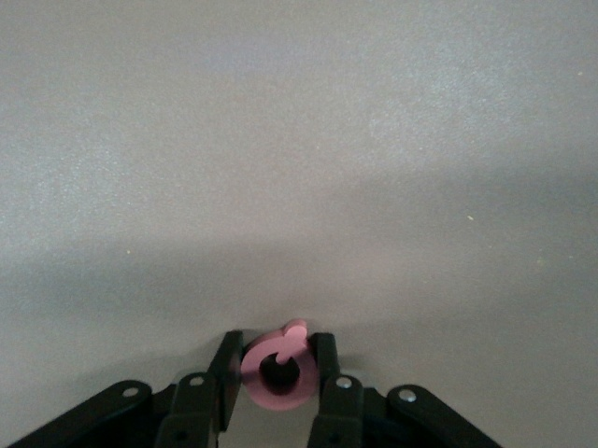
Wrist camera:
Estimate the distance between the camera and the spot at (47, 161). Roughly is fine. 15 cm
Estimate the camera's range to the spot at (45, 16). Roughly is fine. 14 cm
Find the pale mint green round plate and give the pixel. not found
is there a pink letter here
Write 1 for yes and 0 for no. 1
